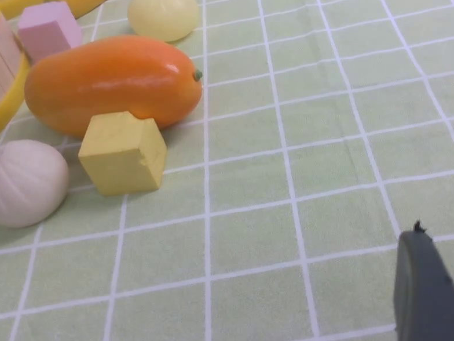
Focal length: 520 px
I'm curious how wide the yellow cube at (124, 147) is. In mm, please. Close to 53 mm.
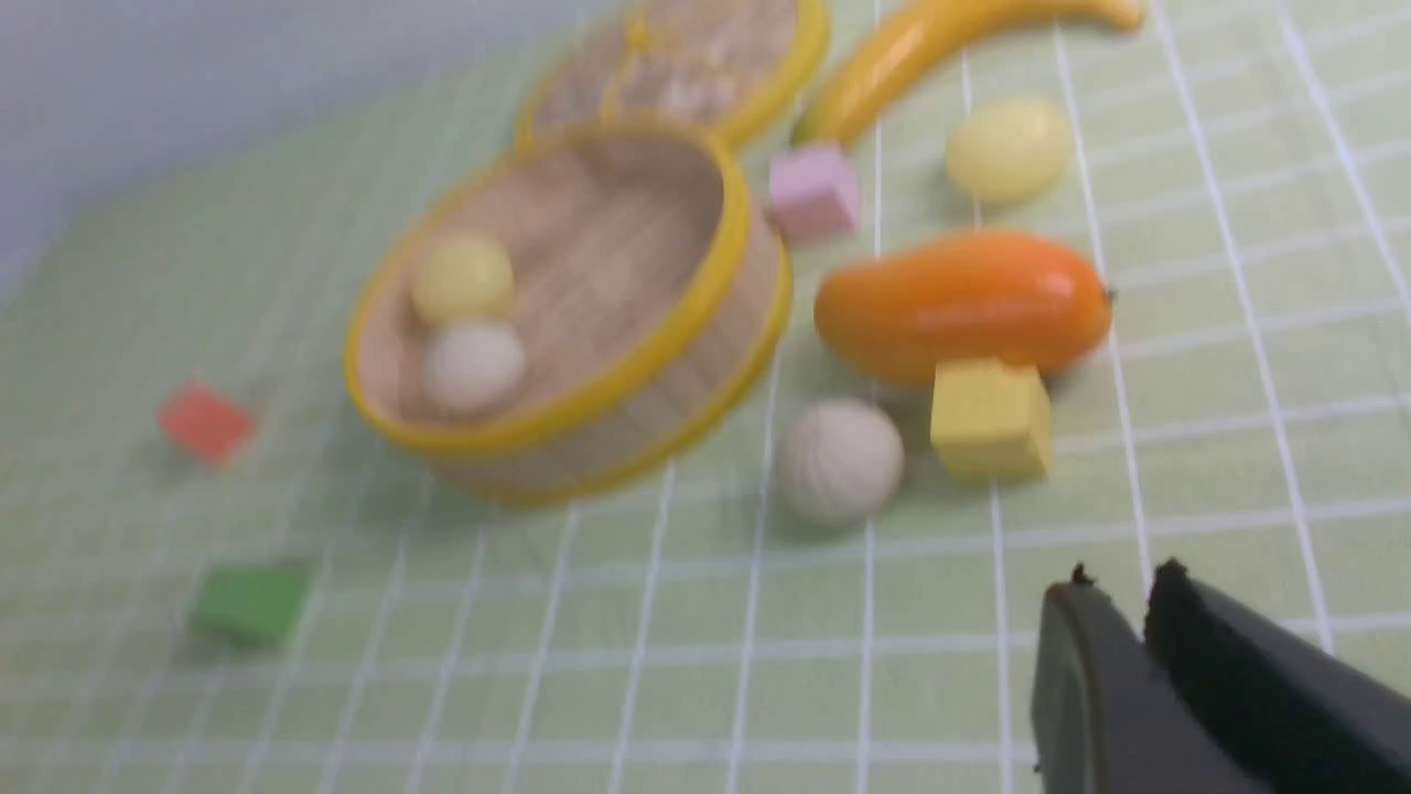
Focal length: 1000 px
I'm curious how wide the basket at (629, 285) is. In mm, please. Close to 216 mm.
